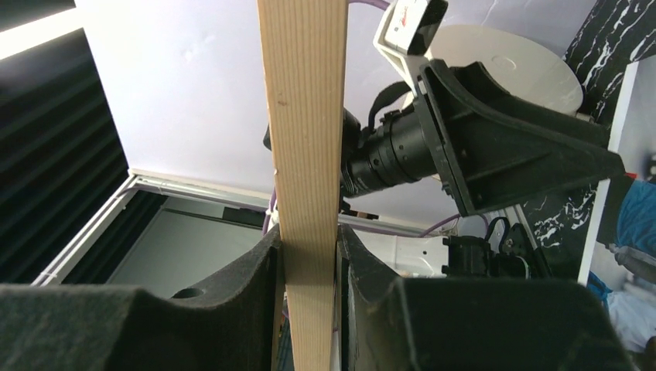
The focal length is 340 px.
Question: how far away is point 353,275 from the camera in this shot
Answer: Around 8.5 centimetres

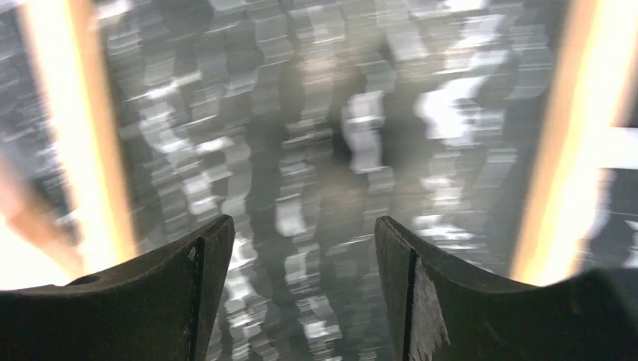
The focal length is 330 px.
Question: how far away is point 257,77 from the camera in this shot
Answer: Around 21.2 centimetres

